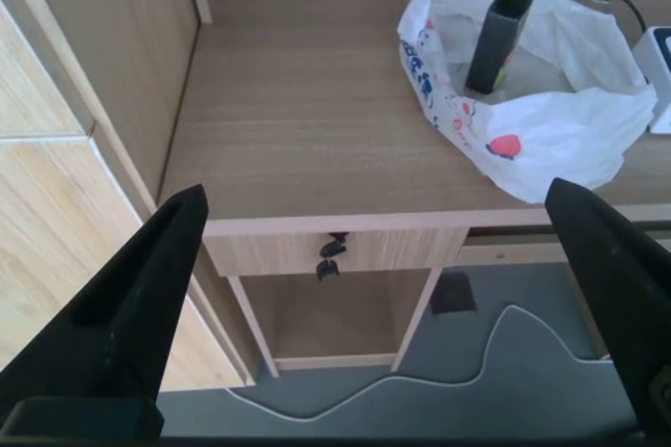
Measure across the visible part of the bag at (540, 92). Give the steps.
True size ≈ 28.3 cm
Edges: (407, 6), (626, 147)
Apparent size = √((626 − 407)² + (147 − 6)²) = 260 px
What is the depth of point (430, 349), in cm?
106.4
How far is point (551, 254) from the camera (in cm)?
57.2
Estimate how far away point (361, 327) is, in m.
0.950
